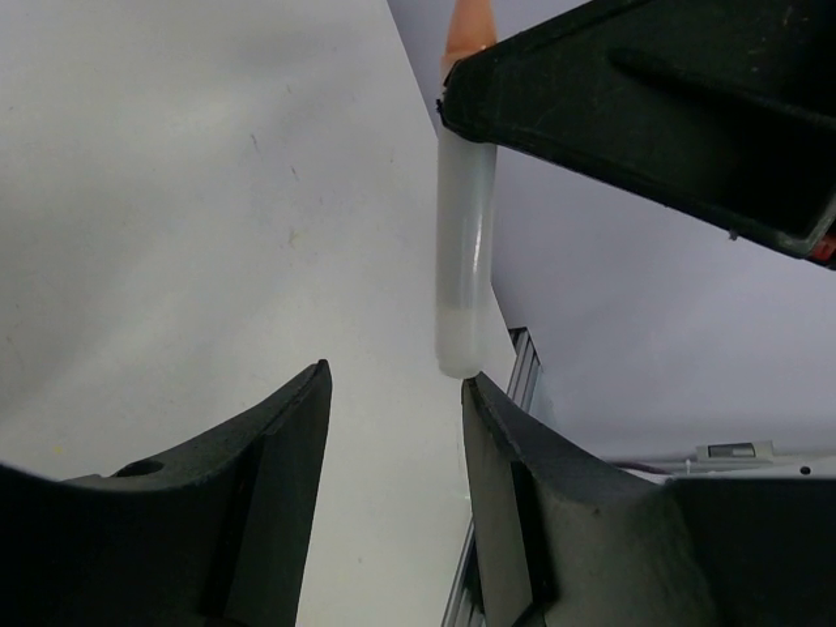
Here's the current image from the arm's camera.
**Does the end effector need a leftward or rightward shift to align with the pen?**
Right

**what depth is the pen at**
Approx. 118 mm

